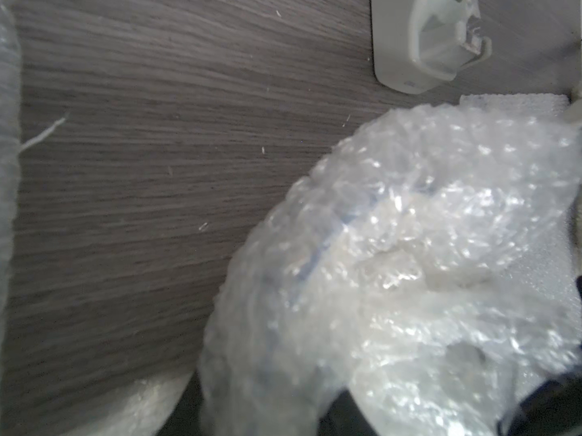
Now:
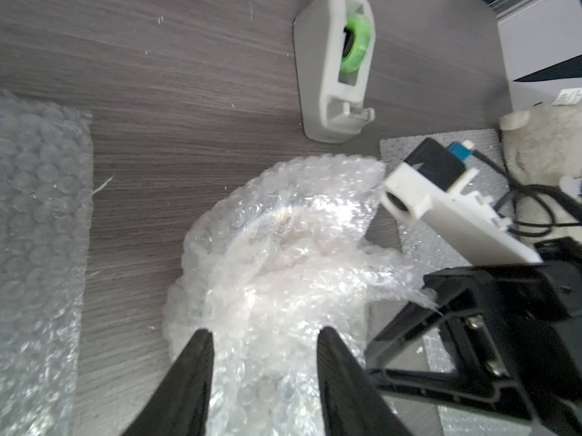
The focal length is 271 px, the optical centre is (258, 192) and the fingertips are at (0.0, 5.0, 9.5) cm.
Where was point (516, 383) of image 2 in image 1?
out of view
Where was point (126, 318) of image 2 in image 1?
[97, 373]
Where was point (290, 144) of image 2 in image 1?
[354, 88]
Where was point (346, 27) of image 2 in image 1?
out of view
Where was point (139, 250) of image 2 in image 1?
[119, 253]
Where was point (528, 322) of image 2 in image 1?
out of view
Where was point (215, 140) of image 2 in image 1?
[249, 69]
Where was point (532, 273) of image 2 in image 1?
out of view
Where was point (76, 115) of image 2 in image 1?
out of view
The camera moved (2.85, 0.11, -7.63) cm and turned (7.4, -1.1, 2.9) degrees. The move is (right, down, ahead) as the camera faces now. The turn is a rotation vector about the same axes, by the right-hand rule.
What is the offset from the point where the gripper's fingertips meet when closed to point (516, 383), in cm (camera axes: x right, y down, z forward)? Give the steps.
In image 1: out of view, so can't triangulate
Estimated depth ≈ 12.4 cm
Right of the camera ≈ 11.9 cm
Down from the camera ≈ 8.2 cm
Offset = (right, down, depth) − fingertips = (11.9, 8.2, 12.4) − (0.0, 5.0, 9.5) = (11.9, 3.2, 2.9) cm
Between the fingers? no
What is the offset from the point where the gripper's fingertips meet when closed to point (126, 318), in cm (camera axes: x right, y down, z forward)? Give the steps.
In image 1: (97, 373)
Lens distortion: small
Without the rotation = (97, 373) rotated by (-7.4, 1.1, -2.9) degrees = (99, 435)
Parallax in y = 435 − 318 = 117 px
Pixels from centre = 435 − 192 = 243 px
Depth = (focal length × move down − pixels from centre × move ahead) / parallax = (271 × 0.11 − 243 × (-7.63)) / 117 = (29.81 − (-1854.09)) / 117 = 1883.9 / 117 = 16.1 cm
Right of the camera ≈ -7.9 cm
Down from the camera ≈ 7.0 cm
Offset = (right, down, depth) − fingertips = (-7.9, 7.0, 16.1) − (0.0, 5.0, 9.5) = (-7.9, 2.0, 6.6) cm
Between the fingers? no
